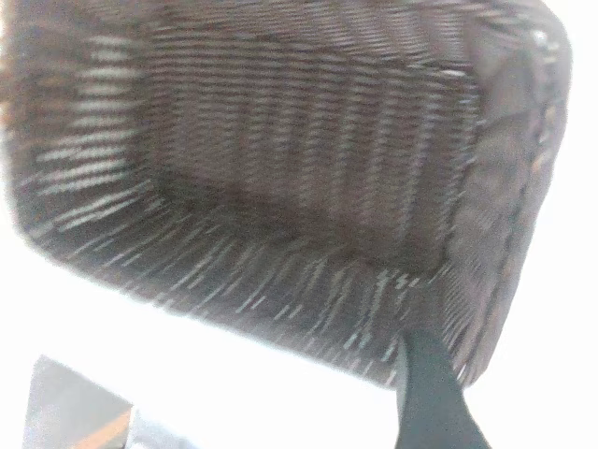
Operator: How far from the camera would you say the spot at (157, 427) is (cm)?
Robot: 47.1 cm
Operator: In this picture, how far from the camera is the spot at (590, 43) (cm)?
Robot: 30.4 cm
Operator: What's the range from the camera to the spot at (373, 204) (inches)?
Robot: 14.5 in
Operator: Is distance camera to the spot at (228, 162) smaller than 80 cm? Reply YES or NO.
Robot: YES
